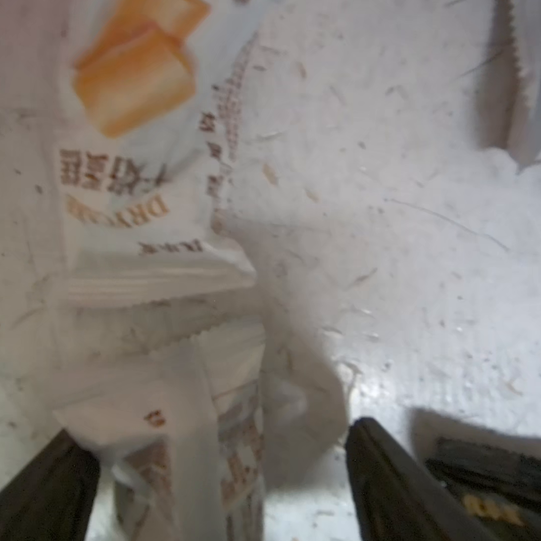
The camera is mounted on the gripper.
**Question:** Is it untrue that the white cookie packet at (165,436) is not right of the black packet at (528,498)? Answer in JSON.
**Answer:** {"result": "no"}

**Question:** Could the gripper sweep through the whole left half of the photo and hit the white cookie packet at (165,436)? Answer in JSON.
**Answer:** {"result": "yes"}

